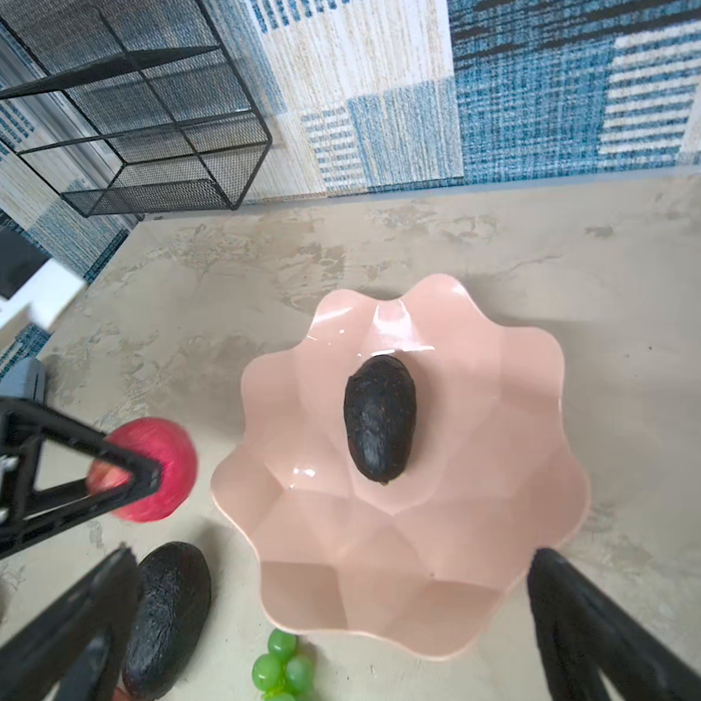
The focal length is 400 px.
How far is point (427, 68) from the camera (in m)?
0.426
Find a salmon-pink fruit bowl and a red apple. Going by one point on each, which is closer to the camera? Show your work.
Salmon-pink fruit bowl: at (401, 559), depth ≈ 26.6 cm
Red apple: at (157, 439), depth ≈ 22.6 cm
Comparison: 22.6 < 26.6
Closer: red apple
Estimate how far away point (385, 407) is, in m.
0.290
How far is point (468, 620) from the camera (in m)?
0.198
